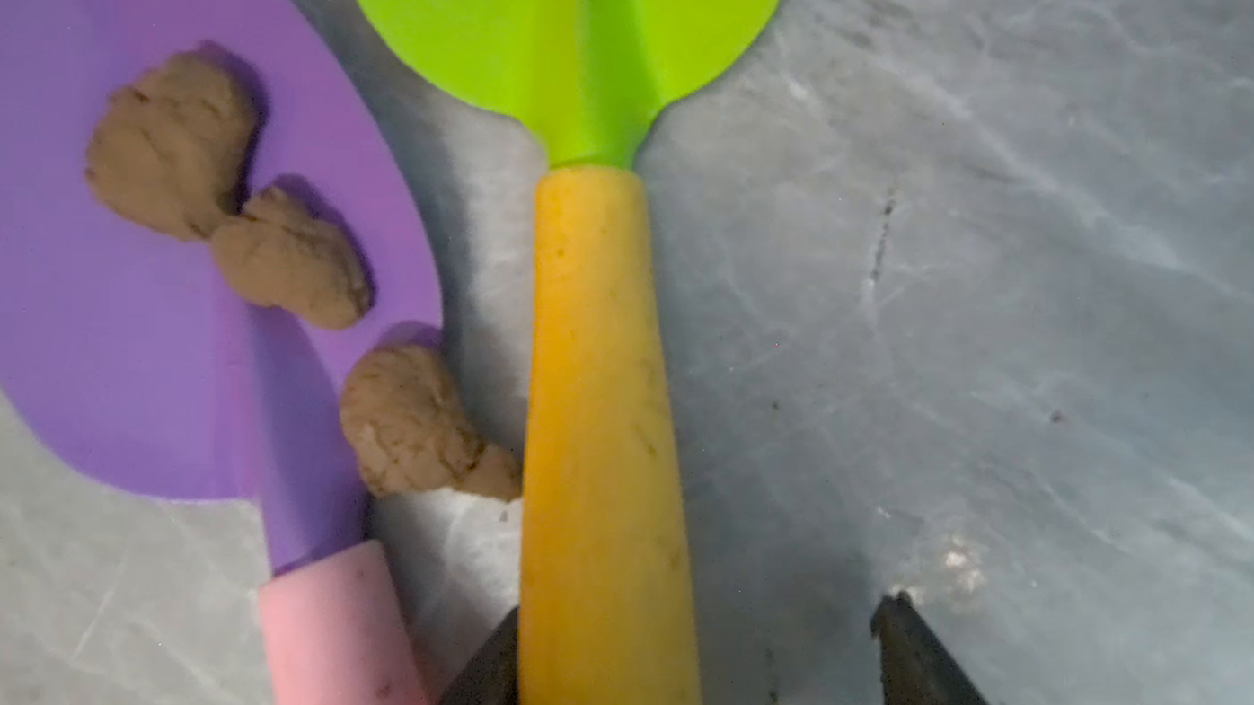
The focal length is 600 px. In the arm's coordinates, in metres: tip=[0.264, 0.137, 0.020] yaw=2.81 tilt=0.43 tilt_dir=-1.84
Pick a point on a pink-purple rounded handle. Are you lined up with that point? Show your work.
Pink-purple rounded handle: pixel (346, 677)
Spot straight below the gripper: (717, 637)
Offset right in the image ≈ -0.055 m
Offset up in the image ≈ -0.004 m
Image right, in the arm's axes = (cos(yaw), sin(yaw)) = (cos(2.81), sin(2.81)) = (-0.946, 0.326)
Image up, in the arm's axes = (-sin(yaw), cos(yaw)) = (-0.326, -0.946)
Move = offset right × image right + offset up × image up = -0.055 × (-0.946, 0.326) + (-0.004) × (-0.326, -0.946) = (0.053, -0.014) m
Goal = tip + move = (0.264, 0.137) + (0.053, -0.014) = (0.317, 0.123) m
Length of the move = √(0.053² + (-0.014)²) = 0.055 m
Lined up (within 0.02 m)? 0.055 ≥ 0.02, so no
